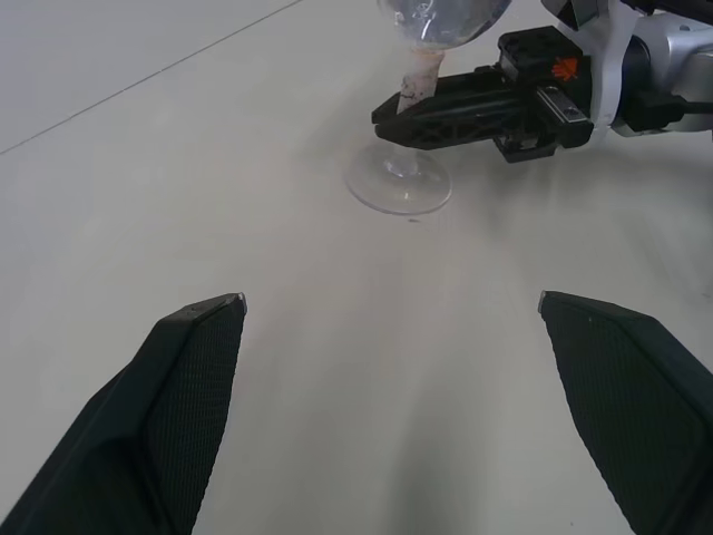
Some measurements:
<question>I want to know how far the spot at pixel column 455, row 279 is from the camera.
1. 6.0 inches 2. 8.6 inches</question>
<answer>2. 8.6 inches</answer>
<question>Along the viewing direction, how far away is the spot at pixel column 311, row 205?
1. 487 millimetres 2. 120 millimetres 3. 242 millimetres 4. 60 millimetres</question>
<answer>3. 242 millimetres</answer>
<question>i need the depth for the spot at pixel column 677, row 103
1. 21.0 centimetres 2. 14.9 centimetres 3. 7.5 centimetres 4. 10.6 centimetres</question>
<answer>1. 21.0 centimetres</answer>
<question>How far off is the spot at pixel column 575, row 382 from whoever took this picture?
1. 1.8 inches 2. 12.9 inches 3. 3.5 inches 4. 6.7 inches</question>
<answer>3. 3.5 inches</answer>
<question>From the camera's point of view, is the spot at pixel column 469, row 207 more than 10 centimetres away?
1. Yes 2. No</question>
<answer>1. Yes</answer>
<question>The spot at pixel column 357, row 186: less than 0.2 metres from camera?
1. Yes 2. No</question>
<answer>2. No</answer>
